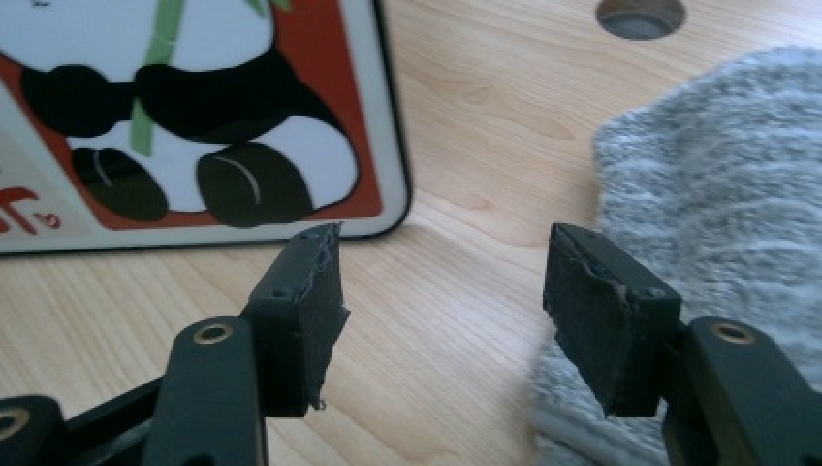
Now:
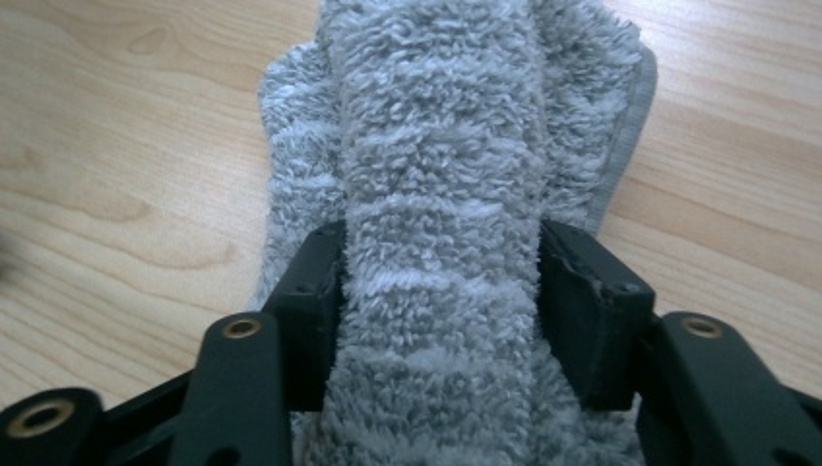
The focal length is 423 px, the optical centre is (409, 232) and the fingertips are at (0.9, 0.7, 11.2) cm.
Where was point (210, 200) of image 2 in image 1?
[532, 205]
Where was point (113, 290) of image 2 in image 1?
[471, 251]
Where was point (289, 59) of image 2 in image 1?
[623, 118]
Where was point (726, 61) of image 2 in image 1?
out of view
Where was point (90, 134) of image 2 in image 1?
[445, 151]
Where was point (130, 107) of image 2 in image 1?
[470, 137]
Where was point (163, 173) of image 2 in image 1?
[498, 183]
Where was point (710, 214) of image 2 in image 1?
out of view
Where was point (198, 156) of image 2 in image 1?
[521, 176]
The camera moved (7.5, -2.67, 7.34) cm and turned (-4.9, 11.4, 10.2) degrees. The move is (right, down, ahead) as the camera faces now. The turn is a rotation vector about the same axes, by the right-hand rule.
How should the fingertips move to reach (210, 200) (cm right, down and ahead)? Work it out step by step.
Match in image 1: (532, 205)
Lens distortion: small
Without the rotation = (532, 205) rotated by (4.9, -11.4, -10.2) degrees = (436, 157)
Parallax in x = 436 - 210 = 226 px
Pixels from centre = 436 - 409 = 27 px
Depth = (focal length × move right - pixels from centre × move ahead) / parallax = (423 × 7.5 - 27 × 7.34) / 226 = (3172.5 - 198.18) / 226 = 2974.32 / 226 = 13.2 cm
Right of the camera = (x - centre x) × depth / focal length = (210 - 409) × 13.2 / 423 = -6.2 cm
Down from the camera = (y - centre y) × depth / focal length = (200 - 232) × 13.2 / 423 = -1.0 cm
From the fingertips = (right, down, depth) - fingertips = (-6.2, -1.0, 13.2) - (0.9, 0.7, 11.2) = (-7.1, -1.7, 2.0) cm
Between the fingers? no
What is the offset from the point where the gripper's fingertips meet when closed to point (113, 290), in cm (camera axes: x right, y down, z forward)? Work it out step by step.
Match in image 1: (471, 251)
Lens distortion: small
Without the rotation = (471, 251) rotated by (4.9, -11.4, -10.2) degrees = (386, 211)
Parallax in x = 386 - 113 = 273 px
Pixels from centre = 386 - 409 = -23 px
Depth = (focal length × move right - pixels from centre × move ahead) / parallax = (423 × 7.5 - (-23) × 7.34) / 273 = (3172.5 - (-168.82)) / 273 = 3341.32 / 273 = 12.2 cm
Right of the camera ≈ -8.7 cm
Down from the camera ≈ 1.7 cm
From the fingertips = (right, down, depth) - fingertips = (-8.7, 1.7, 12.2) - (0.9, 0.7, 11.2) = (-9.6, 1.0, 1.0) cm
Between the fingers? no
